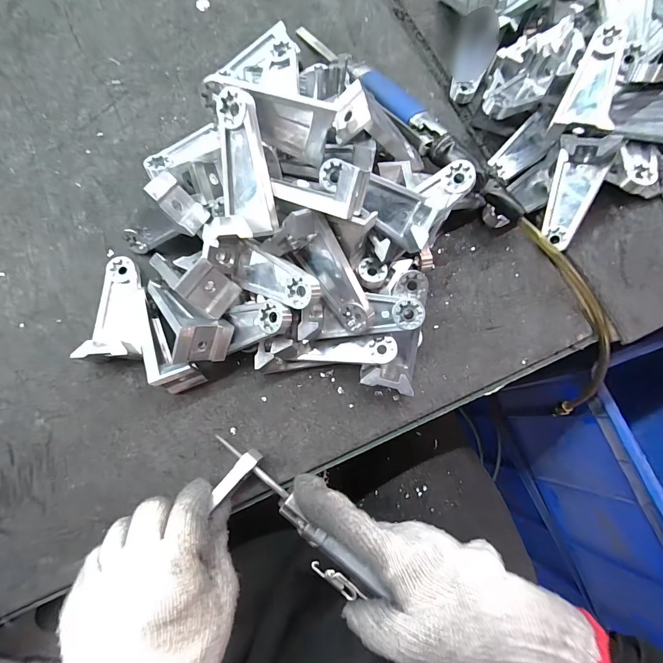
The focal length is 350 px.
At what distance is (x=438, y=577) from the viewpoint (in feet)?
0.712

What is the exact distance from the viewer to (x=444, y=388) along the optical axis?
30.9 cm

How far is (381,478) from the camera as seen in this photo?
1.309ft

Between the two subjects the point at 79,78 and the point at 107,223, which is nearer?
the point at 107,223

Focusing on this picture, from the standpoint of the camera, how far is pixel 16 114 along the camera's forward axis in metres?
0.363

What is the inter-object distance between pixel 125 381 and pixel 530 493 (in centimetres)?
79.2

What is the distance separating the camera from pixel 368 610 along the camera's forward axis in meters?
0.231

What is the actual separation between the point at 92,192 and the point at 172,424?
0.798 feet

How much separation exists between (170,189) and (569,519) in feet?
2.726

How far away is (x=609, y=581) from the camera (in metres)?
0.613

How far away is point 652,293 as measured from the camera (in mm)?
322

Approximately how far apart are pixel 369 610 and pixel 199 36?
56.8 cm

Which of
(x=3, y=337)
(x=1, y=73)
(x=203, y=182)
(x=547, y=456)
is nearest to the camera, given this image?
(x=203, y=182)

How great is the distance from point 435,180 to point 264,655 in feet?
1.376

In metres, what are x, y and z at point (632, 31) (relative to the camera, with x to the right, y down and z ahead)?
(0.265, -0.263, 0.307)

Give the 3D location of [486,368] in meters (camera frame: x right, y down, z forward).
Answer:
(0.140, 0.034, 0.314)

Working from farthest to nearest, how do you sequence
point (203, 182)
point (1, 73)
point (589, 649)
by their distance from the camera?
point (1, 73)
point (203, 182)
point (589, 649)

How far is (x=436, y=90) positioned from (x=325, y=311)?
11.46 inches

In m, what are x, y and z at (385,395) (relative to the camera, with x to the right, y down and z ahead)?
(0.047, 0.056, 0.306)

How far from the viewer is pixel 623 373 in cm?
82.2

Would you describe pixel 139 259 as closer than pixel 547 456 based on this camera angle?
Yes

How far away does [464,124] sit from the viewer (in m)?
0.374
